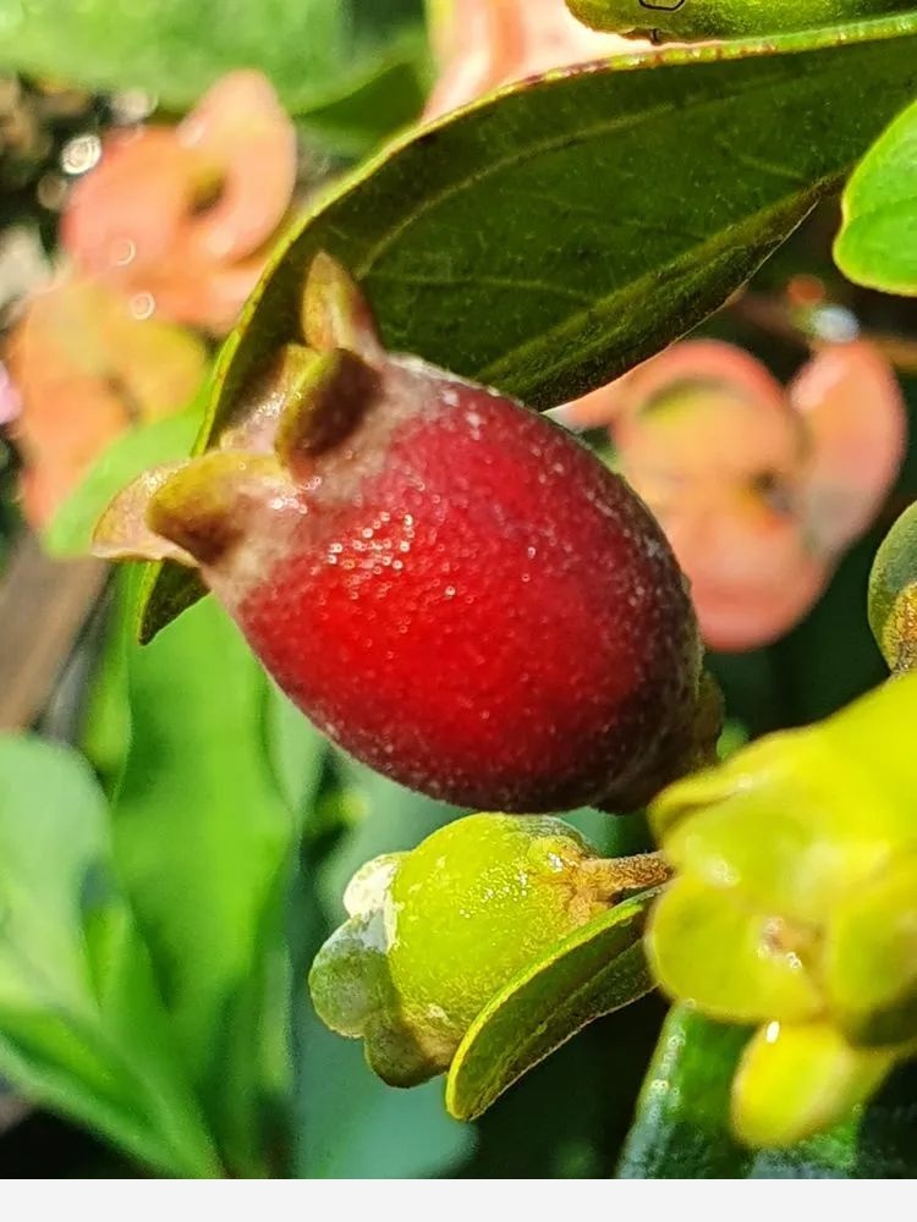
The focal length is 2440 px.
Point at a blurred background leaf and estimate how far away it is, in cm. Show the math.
Position in the image: (212, 868)
Endpoints: (182, 618), (246, 1171)
Size in the image = sqrt((246 - 182)^2 + (1171 - 618)^2) = 557 px
Real size: about 3.0 cm
Depth = focal length * real size / size in the image = 2440 * 3.0 / 557 = 13.1 cm
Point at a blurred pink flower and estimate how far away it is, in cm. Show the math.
Position in the image: (754, 472)
Endpoints: (671, 347), (828, 579)
Size in the image = sqrt((828 - 671)^2 + (579 - 347)^2) = 280 px
Real size: about 1.6 cm
Depth = focal length * real size / size in the image = 2440 * 1.6 / 280 = 13.9 cm
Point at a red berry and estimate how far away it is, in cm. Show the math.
Position in the image: (445, 581)
Endpoints: (245, 424), (680, 766)
Size in the image = sqrt((680 - 245)^2 + (766 - 424)^2) = 553 px
Real size: about 1.5 cm
Depth = focal length * real size / size in the image = 2440 * 1.5 / 553 = 6.6 cm
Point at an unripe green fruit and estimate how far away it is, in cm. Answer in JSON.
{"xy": [456, 931], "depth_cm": 7.5}
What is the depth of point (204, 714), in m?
0.128
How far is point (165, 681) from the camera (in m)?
0.127
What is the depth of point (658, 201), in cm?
7.2
